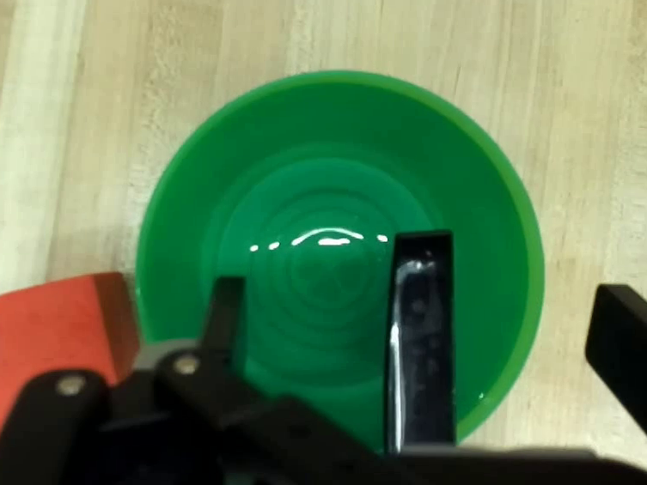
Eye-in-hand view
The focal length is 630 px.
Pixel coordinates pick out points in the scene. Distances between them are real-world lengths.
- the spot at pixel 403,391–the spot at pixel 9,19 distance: 20 cm
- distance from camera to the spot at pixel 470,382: 19 cm
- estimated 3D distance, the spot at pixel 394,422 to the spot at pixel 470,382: 4 cm
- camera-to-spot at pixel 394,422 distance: 17 cm
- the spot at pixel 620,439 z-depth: 25 cm
